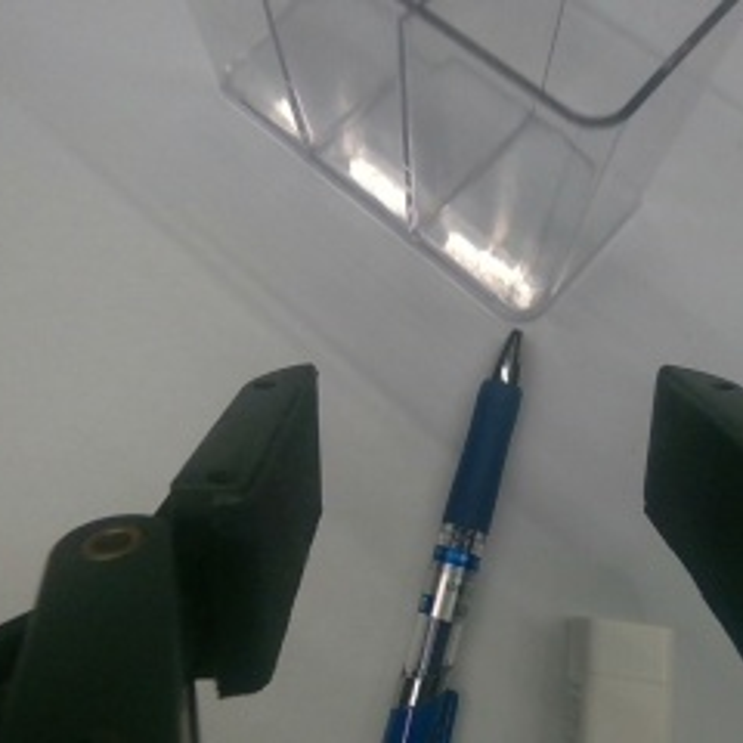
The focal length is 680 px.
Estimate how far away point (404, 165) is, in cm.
16.7
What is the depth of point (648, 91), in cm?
10.6
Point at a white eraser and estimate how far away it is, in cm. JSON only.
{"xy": [617, 651], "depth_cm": 14.4}
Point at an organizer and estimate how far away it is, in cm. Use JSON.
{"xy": [481, 112], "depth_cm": 12.3}
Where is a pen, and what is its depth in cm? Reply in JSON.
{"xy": [422, 713], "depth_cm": 15.1}
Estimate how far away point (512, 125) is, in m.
0.118
